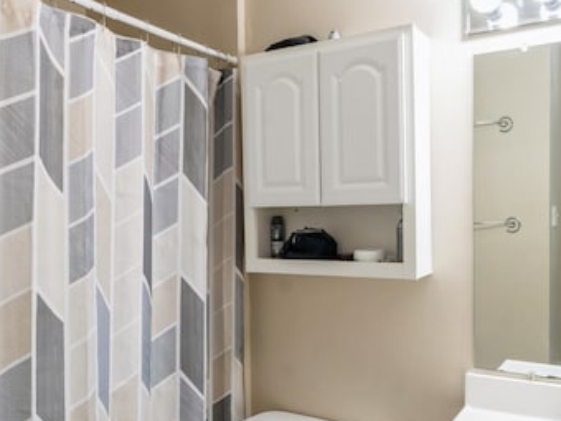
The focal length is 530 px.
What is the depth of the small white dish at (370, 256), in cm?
159.7
